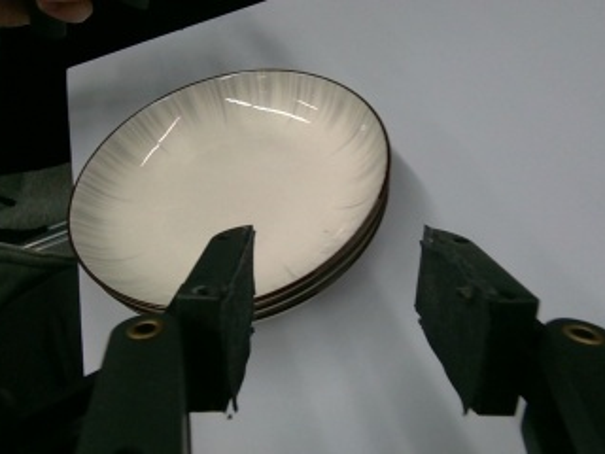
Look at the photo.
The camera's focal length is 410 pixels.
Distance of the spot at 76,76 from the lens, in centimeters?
Looks like 40.8 cm.
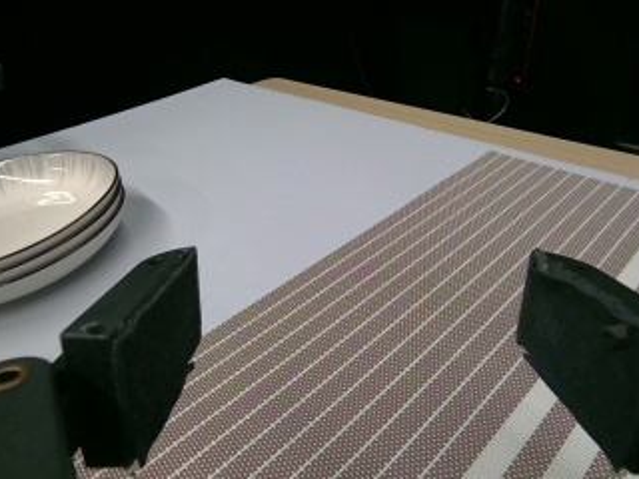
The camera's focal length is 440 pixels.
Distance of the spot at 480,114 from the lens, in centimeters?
Looks like 160.7 cm.
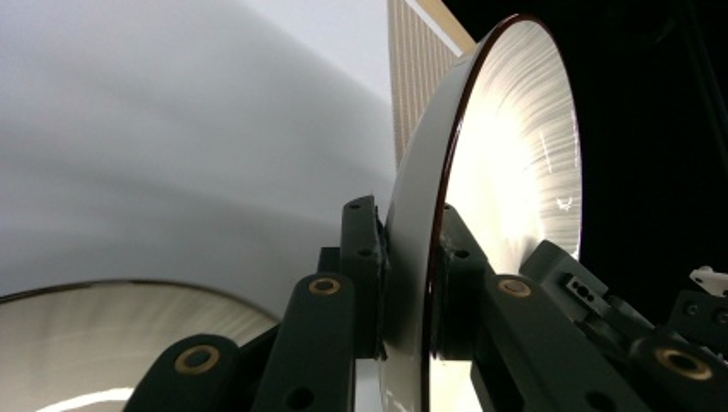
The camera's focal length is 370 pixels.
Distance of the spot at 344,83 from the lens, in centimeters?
Looks like 26.6 cm.
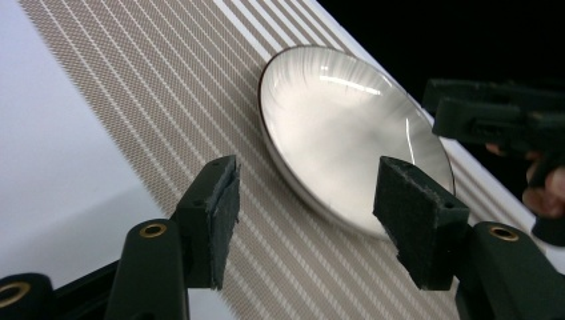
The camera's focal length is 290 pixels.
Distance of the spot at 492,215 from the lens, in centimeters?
Looks like 29.1 cm.
